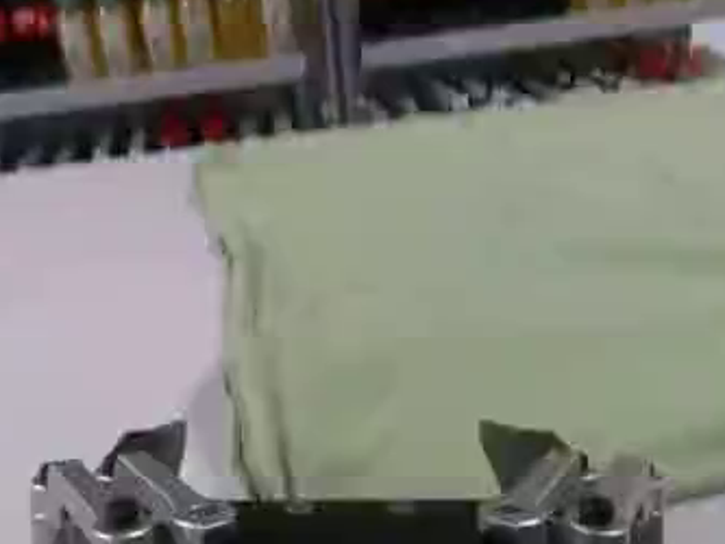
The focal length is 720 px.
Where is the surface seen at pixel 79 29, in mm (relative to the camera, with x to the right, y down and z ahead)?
(-504, -431, 1224)

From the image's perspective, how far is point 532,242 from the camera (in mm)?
445

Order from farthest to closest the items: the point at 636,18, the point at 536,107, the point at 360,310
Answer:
the point at 636,18 → the point at 536,107 → the point at 360,310

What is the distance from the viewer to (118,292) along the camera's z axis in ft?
1.36

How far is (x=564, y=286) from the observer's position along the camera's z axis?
1.305 ft

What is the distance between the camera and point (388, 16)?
53.99 inches

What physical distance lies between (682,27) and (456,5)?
2.314 feet

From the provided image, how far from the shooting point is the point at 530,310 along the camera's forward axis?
377 millimetres

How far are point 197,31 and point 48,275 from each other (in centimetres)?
95.1

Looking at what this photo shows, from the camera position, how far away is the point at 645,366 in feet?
1.09

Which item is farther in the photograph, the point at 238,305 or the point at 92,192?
the point at 92,192

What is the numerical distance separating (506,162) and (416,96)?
104.4cm

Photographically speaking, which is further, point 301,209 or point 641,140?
point 641,140

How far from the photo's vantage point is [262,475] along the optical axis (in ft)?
0.91

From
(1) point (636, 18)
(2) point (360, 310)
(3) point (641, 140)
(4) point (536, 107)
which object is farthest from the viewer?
(1) point (636, 18)

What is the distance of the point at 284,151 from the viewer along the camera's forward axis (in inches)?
24.31

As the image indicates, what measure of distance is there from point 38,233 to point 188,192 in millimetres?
116

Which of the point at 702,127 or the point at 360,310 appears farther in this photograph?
the point at 702,127

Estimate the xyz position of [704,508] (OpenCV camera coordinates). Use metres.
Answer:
(0.119, 0.083, 0.265)

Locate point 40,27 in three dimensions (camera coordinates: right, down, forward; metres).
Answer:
(-0.569, -0.432, 1.208)

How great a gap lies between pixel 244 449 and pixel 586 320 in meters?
0.18

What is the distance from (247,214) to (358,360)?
19.6 cm

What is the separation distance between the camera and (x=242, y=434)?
0.30 m
